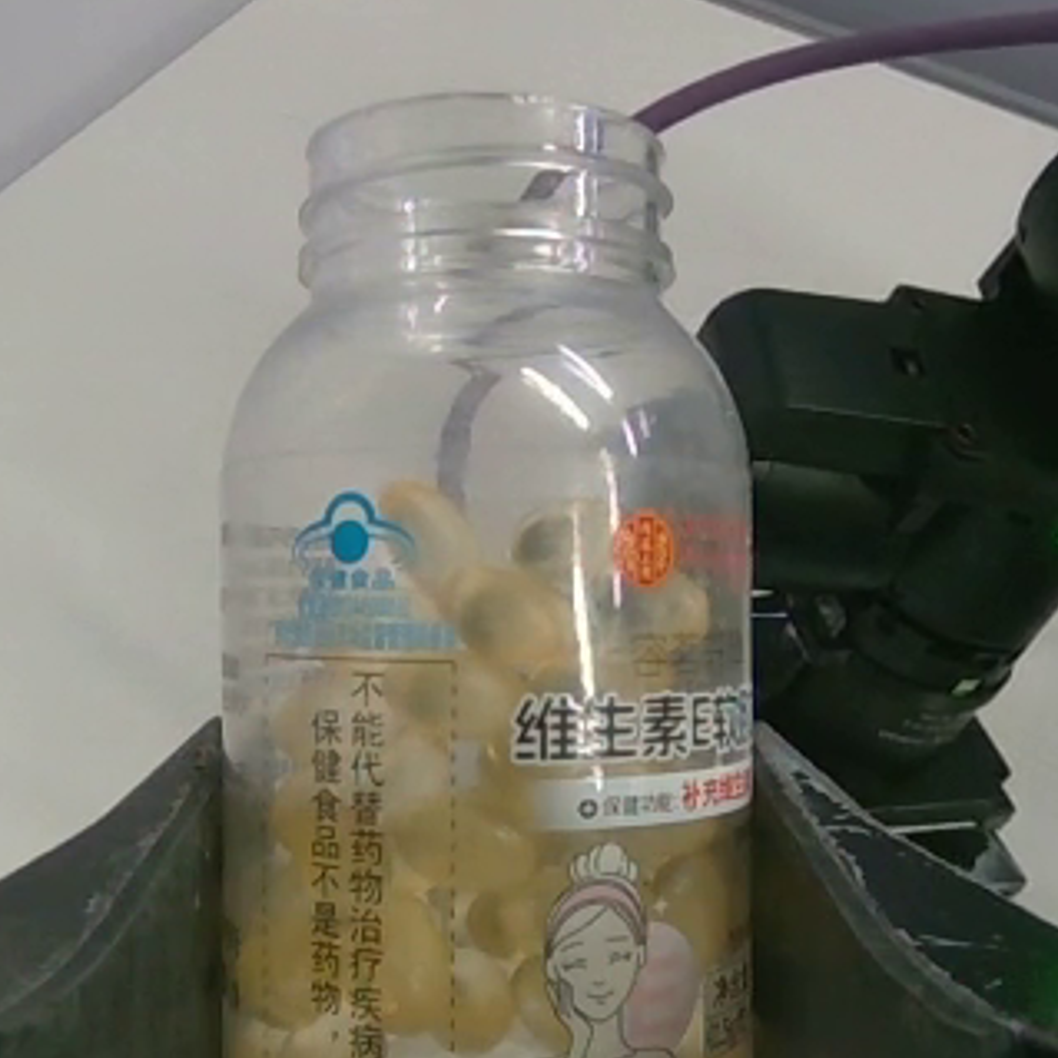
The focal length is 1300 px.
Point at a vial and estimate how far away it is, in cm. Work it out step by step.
Position in the image: (489, 479)
Endpoints: (223, 648), (747, 648)
Size in pixels = 747 − 223 = 524 px
True size ≈ 4.8 cm
Depth = focal length × true size / size in pixels = 1300 × 4.8 / 524 = 11.9 cm
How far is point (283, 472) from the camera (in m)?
0.11
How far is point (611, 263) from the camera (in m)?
0.12
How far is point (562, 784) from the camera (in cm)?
10.7
